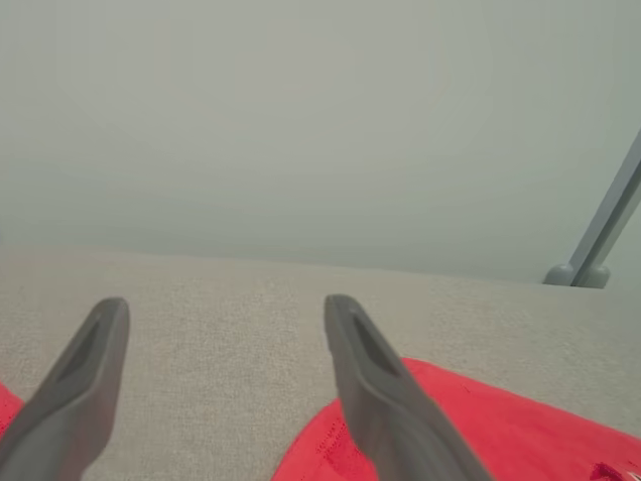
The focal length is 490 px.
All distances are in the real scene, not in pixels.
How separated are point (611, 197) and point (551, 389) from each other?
596mm

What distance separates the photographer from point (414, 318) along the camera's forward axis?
0.432 meters

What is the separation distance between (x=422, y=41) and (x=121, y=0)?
0.392m

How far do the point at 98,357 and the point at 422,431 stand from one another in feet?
0.178

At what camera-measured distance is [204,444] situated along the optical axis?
269 mm

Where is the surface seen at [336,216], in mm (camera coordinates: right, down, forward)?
(21, -36, 806)

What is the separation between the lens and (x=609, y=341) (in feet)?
1.509

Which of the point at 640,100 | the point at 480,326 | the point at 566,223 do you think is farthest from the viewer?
the point at 566,223

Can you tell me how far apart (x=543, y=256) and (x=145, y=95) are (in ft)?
2.284

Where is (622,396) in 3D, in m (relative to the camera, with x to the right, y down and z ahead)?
(0.218, 0.115, 0.390)

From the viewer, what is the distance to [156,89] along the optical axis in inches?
26.16

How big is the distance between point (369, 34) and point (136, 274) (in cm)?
45.7

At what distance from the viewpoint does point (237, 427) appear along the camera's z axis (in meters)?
0.285

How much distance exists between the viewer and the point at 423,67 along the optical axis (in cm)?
71.6

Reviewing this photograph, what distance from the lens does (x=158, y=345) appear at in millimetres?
334

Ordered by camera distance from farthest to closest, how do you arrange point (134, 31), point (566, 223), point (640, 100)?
point (566, 223), point (640, 100), point (134, 31)

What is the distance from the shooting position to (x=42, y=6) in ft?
1.937

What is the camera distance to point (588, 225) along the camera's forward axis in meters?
0.891

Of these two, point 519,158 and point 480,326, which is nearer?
point 480,326

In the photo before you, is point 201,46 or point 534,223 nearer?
point 201,46

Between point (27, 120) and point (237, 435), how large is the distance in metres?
0.595

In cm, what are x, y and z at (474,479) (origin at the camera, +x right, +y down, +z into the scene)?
(2.0, 3.1, 6.6)

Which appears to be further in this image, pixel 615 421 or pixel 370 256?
pixel 370 256
